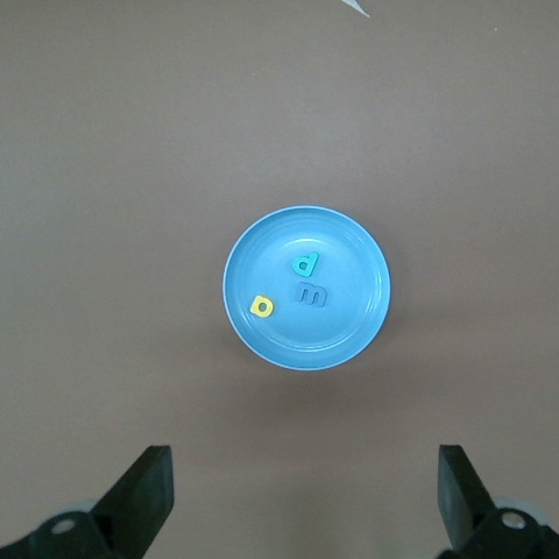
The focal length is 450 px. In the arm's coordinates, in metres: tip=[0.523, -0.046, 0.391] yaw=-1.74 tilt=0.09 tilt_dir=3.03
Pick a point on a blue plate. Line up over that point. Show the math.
Blue plate: at (306, 288)
Spot straight below the gripper: (325, 279)
Error right in the picture ~ -0.022 m
Error up in the picture ~ -0.011 m
Picture right, in the arm's axes = (cos(yaw), sin(yaw)) = (cos(-1.74), sin(-1.74)) = (-0.168, -0.986)
Picture up, in the arm's axes = (-sin(yaw), cos(yaw)) = (0.986, -0.168)
Move = error right * picture right + error up * picture up = -0.022 * (-0.168, -0.986) + (-0.011) * (0.986, -0.168) = (-0.007, 0.024) m
New position = tip + move = (0.523, -0.046) + (-0.007, 0.024) = (0.516, -0.022) m
Distance to move = sqrt((-0.007)**2 + 0.024**2) = 0.025 m
Lined up already (within 0.02 m)? 0.025 >= 0.02, so no
